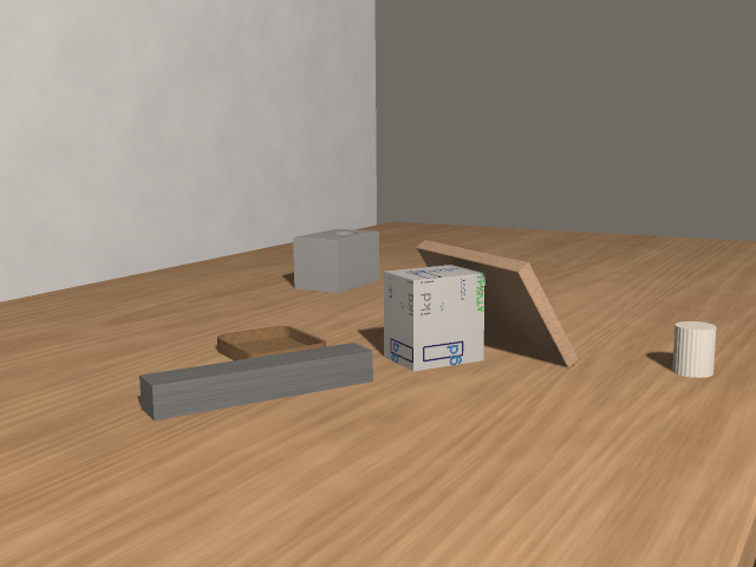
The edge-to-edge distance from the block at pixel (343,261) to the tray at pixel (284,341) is 0.194m.
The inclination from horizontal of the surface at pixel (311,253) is 90 degrees.
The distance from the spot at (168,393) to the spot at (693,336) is 0.333m.
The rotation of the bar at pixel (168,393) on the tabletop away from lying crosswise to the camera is 31 degrees.
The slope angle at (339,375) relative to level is 90 degrees.
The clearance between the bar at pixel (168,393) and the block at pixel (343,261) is 0.285m.
